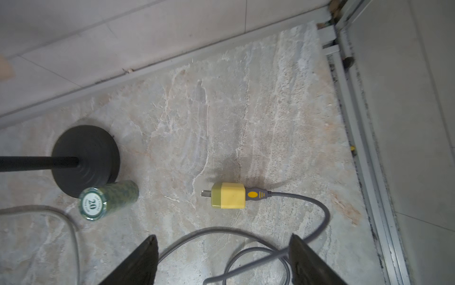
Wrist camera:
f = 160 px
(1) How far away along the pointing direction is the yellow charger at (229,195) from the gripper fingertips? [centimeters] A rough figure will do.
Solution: about 10 cm
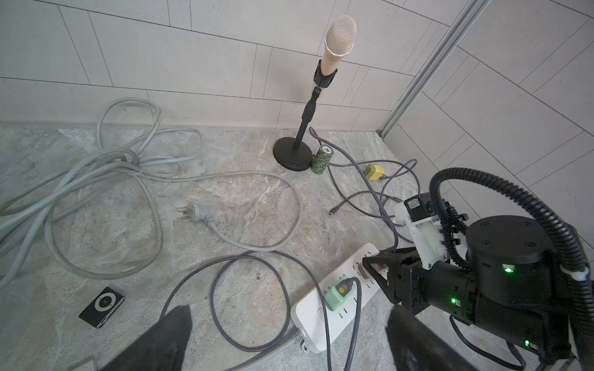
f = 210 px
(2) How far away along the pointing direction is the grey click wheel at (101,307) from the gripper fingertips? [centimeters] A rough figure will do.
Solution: about 12 cm
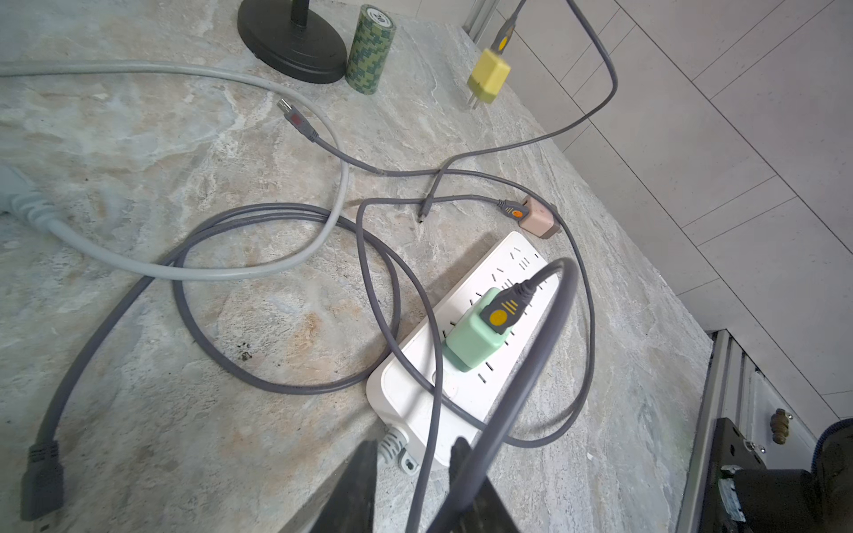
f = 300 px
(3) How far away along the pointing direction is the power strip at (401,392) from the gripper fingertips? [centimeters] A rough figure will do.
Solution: about 7 cm
